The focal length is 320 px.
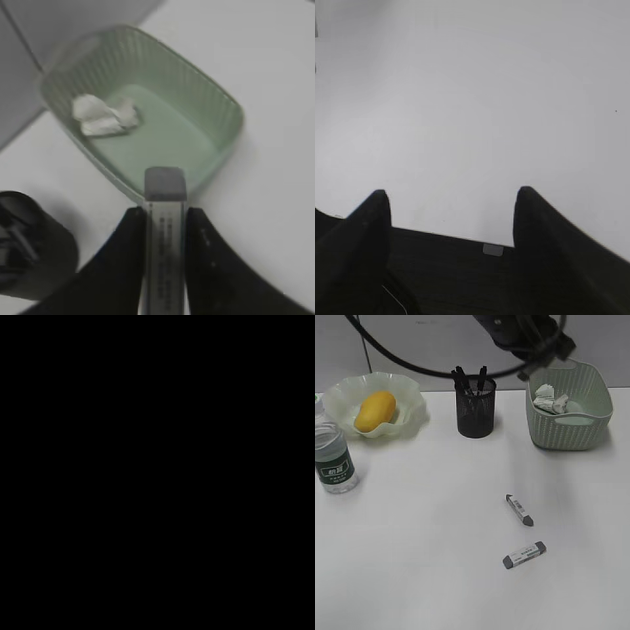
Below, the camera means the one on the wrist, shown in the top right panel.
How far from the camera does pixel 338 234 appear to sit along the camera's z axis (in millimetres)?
86

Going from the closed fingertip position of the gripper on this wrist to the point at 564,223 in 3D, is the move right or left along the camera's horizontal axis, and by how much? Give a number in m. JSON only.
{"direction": "right", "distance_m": 0.033}

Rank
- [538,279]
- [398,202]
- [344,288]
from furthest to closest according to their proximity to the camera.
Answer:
[398,202]
[538,279]
[344,288]

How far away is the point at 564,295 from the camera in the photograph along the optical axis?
3.06 inches

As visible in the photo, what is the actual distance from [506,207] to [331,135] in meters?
0.186

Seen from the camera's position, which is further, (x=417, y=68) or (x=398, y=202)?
(x=417, y=68)

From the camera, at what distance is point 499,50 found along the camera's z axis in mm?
364

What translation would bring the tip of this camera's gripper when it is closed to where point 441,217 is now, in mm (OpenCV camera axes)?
(-22, 36, 182)

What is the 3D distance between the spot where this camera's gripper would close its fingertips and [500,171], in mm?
204

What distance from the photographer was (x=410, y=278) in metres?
0.915

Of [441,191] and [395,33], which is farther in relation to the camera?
[395,33]

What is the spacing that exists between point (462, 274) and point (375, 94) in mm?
726

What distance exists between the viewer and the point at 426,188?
310 mm

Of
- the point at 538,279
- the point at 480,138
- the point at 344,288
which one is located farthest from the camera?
the point at 480,138

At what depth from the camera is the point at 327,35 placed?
348mm

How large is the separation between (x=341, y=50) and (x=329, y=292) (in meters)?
0.336

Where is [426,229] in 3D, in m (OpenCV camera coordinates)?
(-0.042, 0.066, 0.300)

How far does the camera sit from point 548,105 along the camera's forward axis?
350 millimetres

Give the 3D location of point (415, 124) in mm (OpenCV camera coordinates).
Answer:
(-59, -34, 328)

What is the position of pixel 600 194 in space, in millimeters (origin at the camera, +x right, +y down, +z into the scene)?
(125, 36, 326)

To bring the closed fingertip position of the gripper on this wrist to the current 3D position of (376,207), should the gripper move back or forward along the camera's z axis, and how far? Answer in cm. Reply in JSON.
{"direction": "back", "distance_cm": 2.2}

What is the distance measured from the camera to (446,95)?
1.119 ft

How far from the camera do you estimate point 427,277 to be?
36.26 inches

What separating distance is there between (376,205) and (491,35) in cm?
31.4

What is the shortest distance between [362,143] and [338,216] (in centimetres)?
7.3

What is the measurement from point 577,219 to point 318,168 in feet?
0.831

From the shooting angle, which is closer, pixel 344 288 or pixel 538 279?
pixel 344 288
